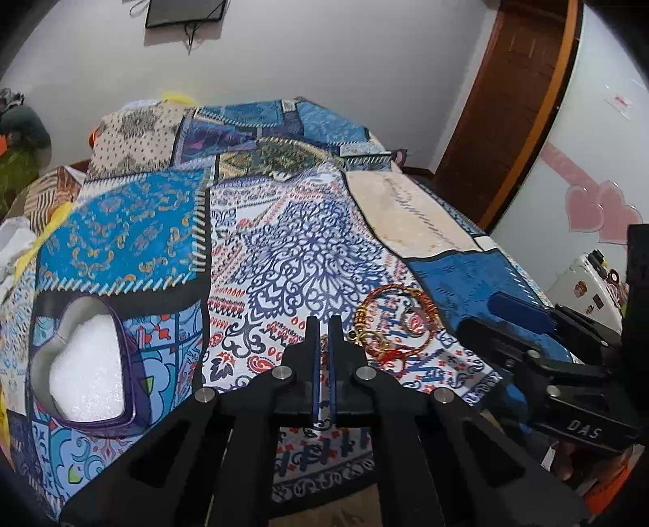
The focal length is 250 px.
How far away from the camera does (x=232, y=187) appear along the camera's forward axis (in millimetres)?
271

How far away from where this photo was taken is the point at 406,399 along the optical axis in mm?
66

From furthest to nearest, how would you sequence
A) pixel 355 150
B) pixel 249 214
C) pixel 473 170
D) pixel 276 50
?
pixel 473 170 > pixel 276 50 > pixel 355 150 > pixel 249 214

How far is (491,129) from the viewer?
1.33 meters

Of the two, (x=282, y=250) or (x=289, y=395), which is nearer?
(x=289, y=395)

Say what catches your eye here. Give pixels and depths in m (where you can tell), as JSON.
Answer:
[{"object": "purple heart-shaped box", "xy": [125, 364], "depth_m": 0.103}, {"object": "wooden door", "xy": [507, 123], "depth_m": 1.178}, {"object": "small gold ring", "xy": [324, 338]}]

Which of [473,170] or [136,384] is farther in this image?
[473,170]

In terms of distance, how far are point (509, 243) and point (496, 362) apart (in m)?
1.22

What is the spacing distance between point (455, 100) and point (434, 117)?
28.4 cm

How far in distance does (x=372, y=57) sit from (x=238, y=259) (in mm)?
1626

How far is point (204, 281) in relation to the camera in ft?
0.61

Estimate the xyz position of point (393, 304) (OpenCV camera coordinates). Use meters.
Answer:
(0.049, 0.030, 0.172)

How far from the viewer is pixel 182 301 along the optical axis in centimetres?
17.6

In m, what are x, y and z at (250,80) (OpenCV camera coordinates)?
(-0.410, -0.985, 1.050)

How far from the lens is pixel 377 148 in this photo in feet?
1.97

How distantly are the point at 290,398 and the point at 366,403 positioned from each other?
24 millimetres

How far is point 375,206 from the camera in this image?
28.8cm

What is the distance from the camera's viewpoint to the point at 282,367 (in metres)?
0.08
